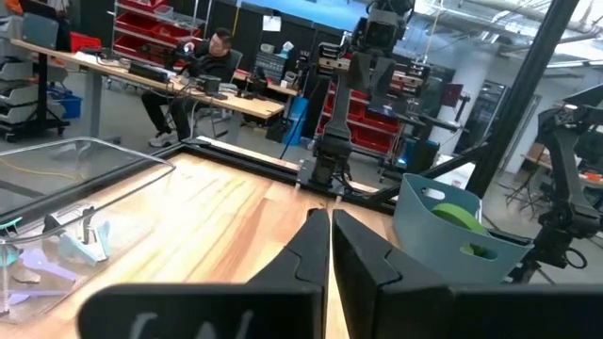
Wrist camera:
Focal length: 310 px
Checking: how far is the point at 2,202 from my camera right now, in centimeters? 39
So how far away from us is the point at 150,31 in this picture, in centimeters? 463
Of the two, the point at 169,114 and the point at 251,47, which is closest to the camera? point at 169,114
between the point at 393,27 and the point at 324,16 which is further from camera point at 324,16
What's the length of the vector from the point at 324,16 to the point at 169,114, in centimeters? 300
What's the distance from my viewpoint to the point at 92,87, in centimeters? 248
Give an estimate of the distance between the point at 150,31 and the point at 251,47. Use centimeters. 154
